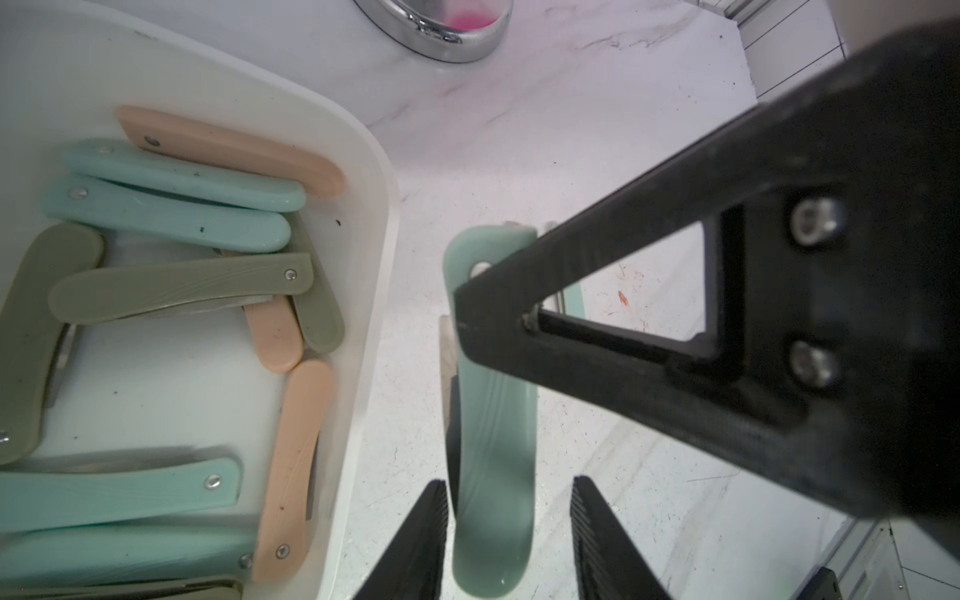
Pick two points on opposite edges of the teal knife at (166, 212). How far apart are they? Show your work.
Actual size ~ 1.9 cm
Edge pixels: (162, 237), (170, 198)
Apparent size = sqrt((170 - 162)**2 + (237 - 198)**2) = 40 px
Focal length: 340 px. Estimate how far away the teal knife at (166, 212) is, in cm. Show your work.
Distance from the camera = focal length * actual size / apparent size = 340 * 1.9 / 40 = 16.1 cm
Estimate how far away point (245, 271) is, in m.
0.17
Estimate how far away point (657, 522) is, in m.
0.30
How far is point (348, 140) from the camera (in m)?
0.18
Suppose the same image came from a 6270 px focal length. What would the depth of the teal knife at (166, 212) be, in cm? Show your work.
Distance from the camera = focal length * actual size / apparent size = 6270 * 1.9 / 40 = 297.8 cm
